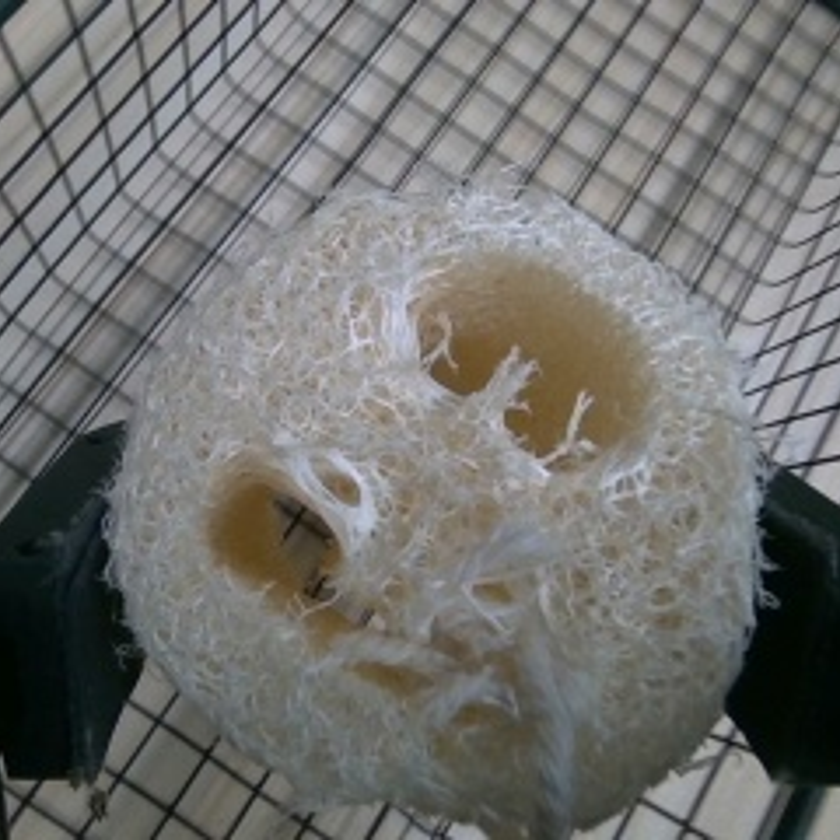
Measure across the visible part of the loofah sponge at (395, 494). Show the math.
Real size ~ 5.8 cm
Edge pixels: (127, 450), (758, 555)
Size in pixels = sqrt((758 - 127)**2 + (555 - 450)**2) = 640 px
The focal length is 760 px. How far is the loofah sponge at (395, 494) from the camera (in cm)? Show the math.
Depth = focal length * real size / size in pixels = 760 * 5.8 / 640 = 6.9 cm
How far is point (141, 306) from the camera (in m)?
0.177
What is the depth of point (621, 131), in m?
0.205
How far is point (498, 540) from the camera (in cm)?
6.3
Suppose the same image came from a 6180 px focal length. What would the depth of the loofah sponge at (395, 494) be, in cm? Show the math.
Depth = focal length * real size / size in pixels = 6180 * 5.8 / 640 = 56.0 cm
